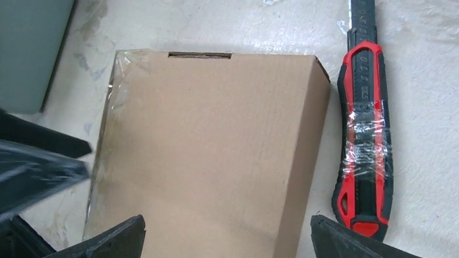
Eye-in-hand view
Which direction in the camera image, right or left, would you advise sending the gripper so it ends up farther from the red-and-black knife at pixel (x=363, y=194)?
Left
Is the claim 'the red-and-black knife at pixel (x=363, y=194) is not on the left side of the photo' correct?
Yes
